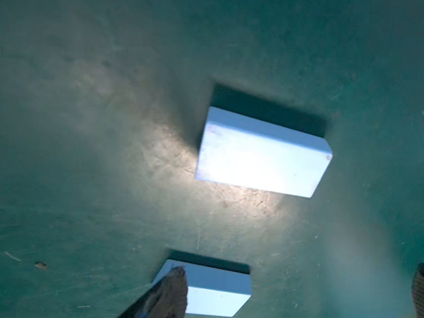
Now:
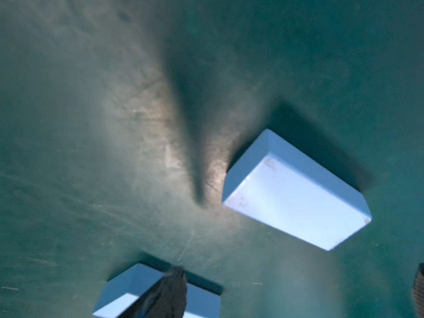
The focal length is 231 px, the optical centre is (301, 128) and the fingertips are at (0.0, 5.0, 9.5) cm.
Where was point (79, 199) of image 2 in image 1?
[100, 214]
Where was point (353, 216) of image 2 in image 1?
[314, 156]
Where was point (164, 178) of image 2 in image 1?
[152, 177]
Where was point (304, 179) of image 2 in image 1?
[253, 137]
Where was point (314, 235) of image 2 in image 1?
[290, 185]
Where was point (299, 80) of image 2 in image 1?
[215, 57]
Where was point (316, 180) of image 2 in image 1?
[264, 135]
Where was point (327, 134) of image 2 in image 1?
[263, 94]
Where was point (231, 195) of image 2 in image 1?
[198, 169]
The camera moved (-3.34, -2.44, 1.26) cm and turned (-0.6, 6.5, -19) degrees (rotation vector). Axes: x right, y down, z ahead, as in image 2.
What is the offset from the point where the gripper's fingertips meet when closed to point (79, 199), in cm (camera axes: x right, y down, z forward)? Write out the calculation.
In image 1: (100, 214)
Lens distortion: small
Without the rotation = (100, 214) rotated by (0.6, -6.5, 19) degrees = (30, 139)
Disparity in y = 139 - 199 = -60 px
Pixels from centre = 139 - 128 = 11 px
Depth = (focal length · move down - pixels from centre · move ahead) / disparity = (231 · (-2.44) - 11 · 1.26) / (-60) = (-563.64 - 13.86) / (-60) = -577.5 / (-60) = 9.6 cm
Right of the camera ≈ -9.3 cm
Down from the camera ≈ 2.8 cm
From the fingertips = (right, down, depth) - fingertips = (-9.3, 2.8, 9.6) - (0.0, 5.0, 9.5) = (-9.3, -2.2, 0.1) cm
If I closed now, would that point be between the fingertips? no
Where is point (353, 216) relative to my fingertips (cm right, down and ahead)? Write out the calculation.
In image 1: (314, 156)
Lens distortion: small
Without the rotation = (314, 156) rotated by (0.6, -6.5, 19) degrees = (279, 152)
Disparity in x = 279 - 353 = -74 px
Pixels from centre = 279 - 301 = -22 px
Depth = (focal length · move right - pixels from centre · move ahead) / disparity = (231 · (-3.34) - (-22) · 1.26) / (-74) = (-771.54 - (-27.72)) / (-74) = -743.82 / (-74) = 10.1 cm
Right of the camera ≈ 2.3 cm
Down from the camera ≈ 3.6 cm
From the fingertips = (right, down, depth) - fingertips = (2.3, 3.6, 10.1) - (0.0, 5.0, 9.5) = (2.3, -1.4, 0.6) cm
If I closed now, would that point be between the fingertips? maybe
